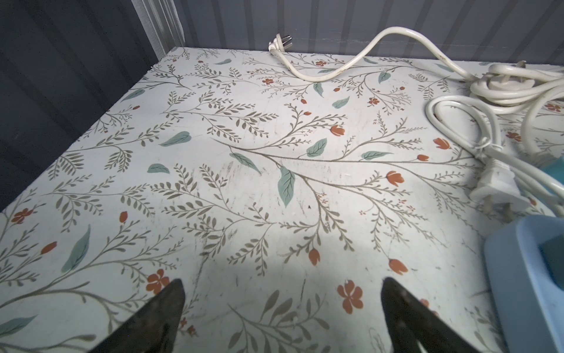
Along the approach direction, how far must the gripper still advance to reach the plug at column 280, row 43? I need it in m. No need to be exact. Around 0.35 metres
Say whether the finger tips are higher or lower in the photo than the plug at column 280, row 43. Lower
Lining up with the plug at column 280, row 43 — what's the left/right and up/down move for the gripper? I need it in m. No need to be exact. Right: 0.00 metres; up: 0.13 metres
